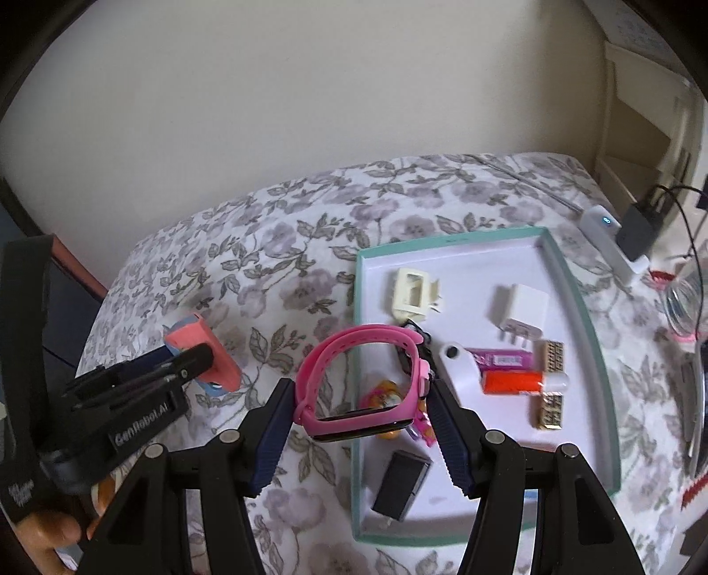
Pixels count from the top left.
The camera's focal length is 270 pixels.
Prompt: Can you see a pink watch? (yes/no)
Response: Yes.

